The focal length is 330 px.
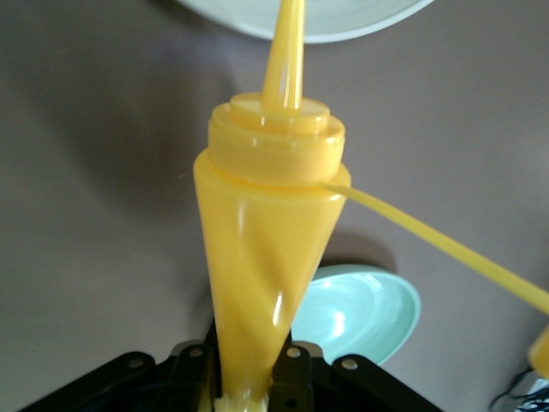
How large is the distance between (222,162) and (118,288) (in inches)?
7.02

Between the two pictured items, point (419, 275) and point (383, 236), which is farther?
point (419, 275)

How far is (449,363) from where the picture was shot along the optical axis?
49.3 cm

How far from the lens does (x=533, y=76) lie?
0.225m

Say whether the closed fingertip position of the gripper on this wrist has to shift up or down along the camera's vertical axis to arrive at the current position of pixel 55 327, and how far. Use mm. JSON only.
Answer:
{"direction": "down", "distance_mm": 27}

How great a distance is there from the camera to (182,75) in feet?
0.539

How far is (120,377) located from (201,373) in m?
0.025

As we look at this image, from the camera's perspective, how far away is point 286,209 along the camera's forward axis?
0.103 metres

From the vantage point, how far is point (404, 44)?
18.6cm

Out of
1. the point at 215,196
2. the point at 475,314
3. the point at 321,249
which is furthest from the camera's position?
the point at 475,314

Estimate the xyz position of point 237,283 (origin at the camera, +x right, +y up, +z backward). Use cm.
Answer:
(-1.3, -2.5, -10.9)

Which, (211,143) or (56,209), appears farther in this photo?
(56,209)

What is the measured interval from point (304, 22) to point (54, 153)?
14.0cm

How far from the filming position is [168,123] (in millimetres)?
177

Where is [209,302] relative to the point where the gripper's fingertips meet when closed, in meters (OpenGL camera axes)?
(-0.043, -0.017, -0.104)

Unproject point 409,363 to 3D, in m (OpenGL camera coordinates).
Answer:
(0.181, -0.213, -0.449)

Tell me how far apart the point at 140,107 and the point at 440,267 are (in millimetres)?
306

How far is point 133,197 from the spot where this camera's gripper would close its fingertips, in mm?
104

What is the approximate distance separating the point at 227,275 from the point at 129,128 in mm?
108

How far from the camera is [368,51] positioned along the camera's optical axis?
7.21 inches

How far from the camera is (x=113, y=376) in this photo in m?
0.103

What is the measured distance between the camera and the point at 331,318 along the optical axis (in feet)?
1.048

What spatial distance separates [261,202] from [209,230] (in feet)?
0.071

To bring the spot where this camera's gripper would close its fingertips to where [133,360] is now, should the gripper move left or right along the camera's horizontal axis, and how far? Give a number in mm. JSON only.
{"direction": "left", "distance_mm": 37}

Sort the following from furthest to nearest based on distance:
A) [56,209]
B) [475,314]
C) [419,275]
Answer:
[475,314]
[419,275]
[56,209]

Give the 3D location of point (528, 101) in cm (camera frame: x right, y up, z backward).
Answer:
(18.1, 7.6, -23.6)

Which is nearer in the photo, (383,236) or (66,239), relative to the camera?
(66,239)
